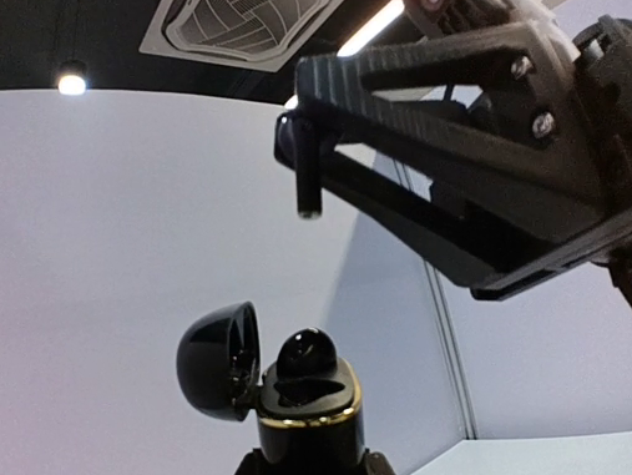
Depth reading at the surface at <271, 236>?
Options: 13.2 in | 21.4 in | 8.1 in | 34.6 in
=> 34.6 in
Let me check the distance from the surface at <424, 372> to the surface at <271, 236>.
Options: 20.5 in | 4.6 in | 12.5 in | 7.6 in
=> 20.5 in
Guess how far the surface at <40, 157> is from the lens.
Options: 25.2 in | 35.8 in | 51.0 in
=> 25.2 in
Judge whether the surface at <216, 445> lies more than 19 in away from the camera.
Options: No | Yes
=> Yes
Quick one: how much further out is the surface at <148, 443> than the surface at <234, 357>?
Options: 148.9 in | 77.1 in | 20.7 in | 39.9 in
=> 20.7 in
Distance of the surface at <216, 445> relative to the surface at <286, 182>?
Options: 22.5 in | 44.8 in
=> 22.5 in
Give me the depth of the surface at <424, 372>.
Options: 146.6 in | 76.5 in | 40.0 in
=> 40.0 in
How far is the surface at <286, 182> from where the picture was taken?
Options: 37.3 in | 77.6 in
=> 37.3 in
